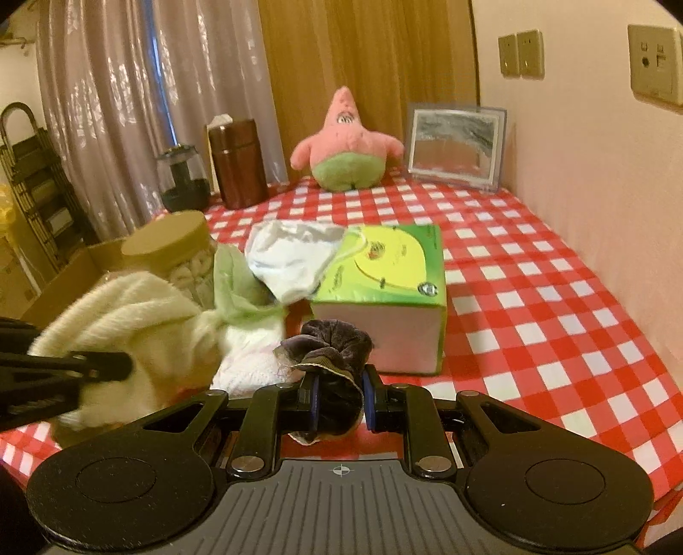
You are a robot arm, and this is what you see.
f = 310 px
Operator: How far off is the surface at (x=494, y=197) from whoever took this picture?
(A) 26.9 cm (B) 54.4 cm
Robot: (B) 54.4 cm
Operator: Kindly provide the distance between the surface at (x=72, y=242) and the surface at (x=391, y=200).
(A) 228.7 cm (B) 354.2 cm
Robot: (A) 228.7 cm
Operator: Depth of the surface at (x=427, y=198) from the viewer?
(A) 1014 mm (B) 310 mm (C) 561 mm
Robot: (C) 561 mm
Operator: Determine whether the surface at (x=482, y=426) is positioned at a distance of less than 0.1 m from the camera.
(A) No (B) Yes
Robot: (B) Yes
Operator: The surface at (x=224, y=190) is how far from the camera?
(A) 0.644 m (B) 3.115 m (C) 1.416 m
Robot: (A) 0.644 m
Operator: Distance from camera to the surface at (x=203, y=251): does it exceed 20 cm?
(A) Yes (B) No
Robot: (A) Yes
